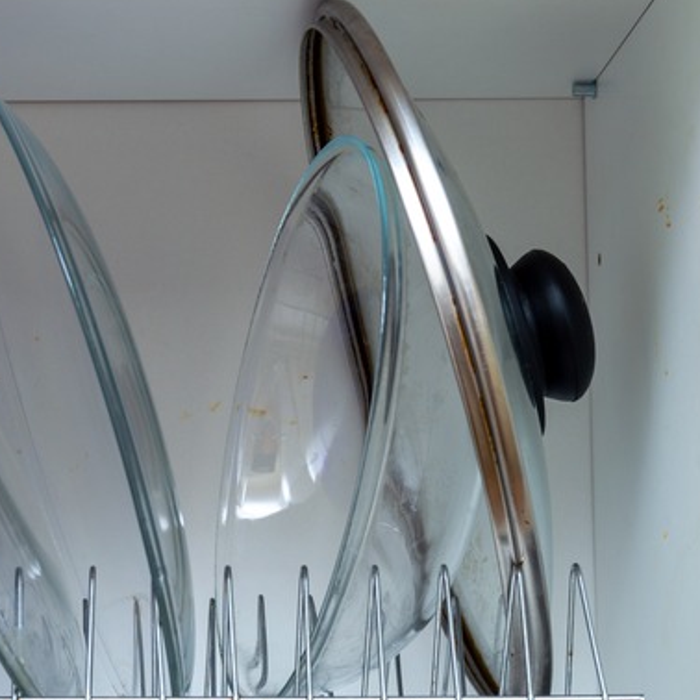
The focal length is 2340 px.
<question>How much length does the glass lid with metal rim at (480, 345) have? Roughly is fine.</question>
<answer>248 millimeters</answer>
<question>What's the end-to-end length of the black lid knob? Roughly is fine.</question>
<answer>58 millimeters</answer>
